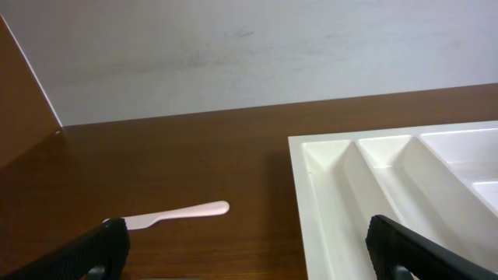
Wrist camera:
For alignment with the handle at (213, 208), the direction of travel is left.
The axial distance from the jaws to the handle at (213, 208) is 0.188 m.
